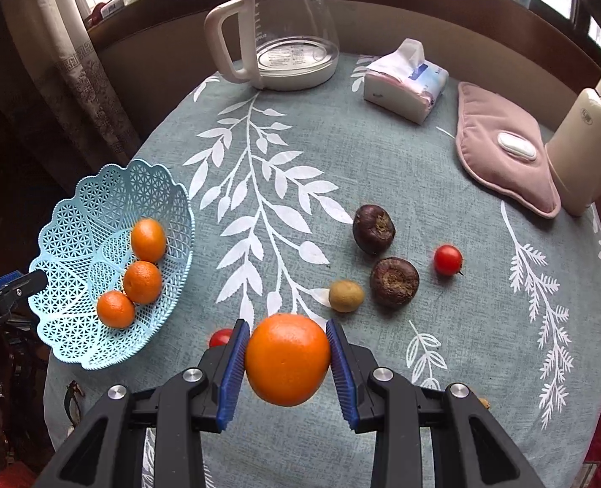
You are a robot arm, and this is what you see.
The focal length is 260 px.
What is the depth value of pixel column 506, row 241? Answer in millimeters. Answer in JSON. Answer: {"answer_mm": 218}
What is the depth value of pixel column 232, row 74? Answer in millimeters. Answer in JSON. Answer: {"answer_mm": 299}
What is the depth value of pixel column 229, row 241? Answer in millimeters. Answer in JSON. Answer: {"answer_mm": 243}
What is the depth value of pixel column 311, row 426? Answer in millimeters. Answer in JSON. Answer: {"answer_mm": 168}
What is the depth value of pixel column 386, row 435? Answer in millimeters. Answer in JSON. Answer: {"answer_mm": 49}
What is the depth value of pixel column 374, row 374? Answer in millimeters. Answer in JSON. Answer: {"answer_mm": 72}
